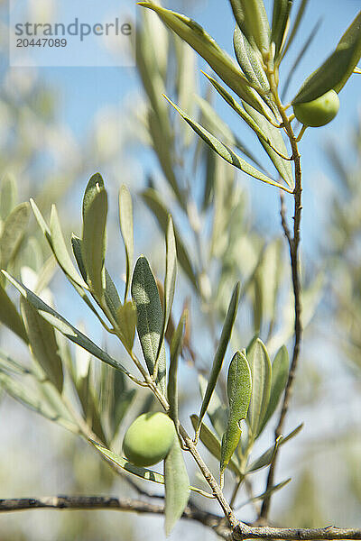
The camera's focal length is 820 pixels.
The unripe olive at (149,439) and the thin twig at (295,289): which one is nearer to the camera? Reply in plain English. Should be the unripe olive.
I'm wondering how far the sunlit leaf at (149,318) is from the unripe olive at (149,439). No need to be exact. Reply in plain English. It comes to 2 inches.
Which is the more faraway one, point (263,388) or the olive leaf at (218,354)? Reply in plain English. The more distant is point (263,388).
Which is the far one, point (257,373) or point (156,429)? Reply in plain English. Point (257,373) is more distant.
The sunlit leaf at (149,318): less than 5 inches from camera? nope
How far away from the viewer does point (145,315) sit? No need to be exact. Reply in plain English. 11 inches from the camera.
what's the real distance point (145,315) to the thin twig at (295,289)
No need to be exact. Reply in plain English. They're about 2 inches apart.
